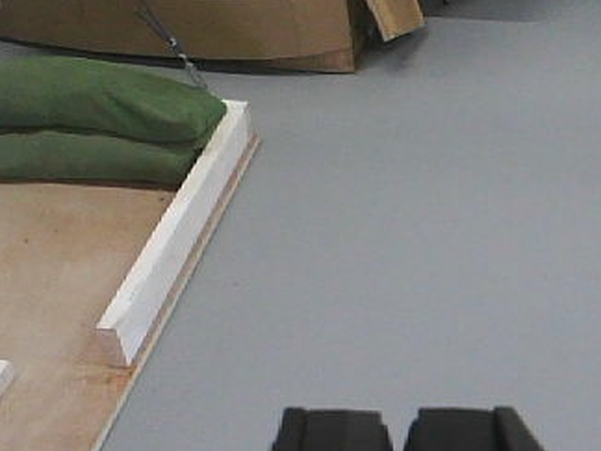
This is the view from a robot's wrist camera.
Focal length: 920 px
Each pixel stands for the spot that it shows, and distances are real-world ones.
Input: Tell me the distance between the spot at pixel column 305, row 238 and the spot at pixel column 319, row 188.
Output: roughly 0.5ft
Input: Depth check: which is nearer the camera, the spot at pixel column 383, row 136 or the spot at pixel column 60, row 309?
Output: The closer one is the spot at pixel column 60, row 309.
Input: depth of the spot at pixel column 418, row 394
Output: The spot at pixel column 418, row 394 sits about 4.2ft away.
Input: Tell me the distance from the camera to the spot at pixel column 305, row 238.
Output: Somewhere near 5.3ft.
Input: From where this photo was taken, how far away is the spot at pixel column 397, row 208?
Output: Estimated at 5.4ft.
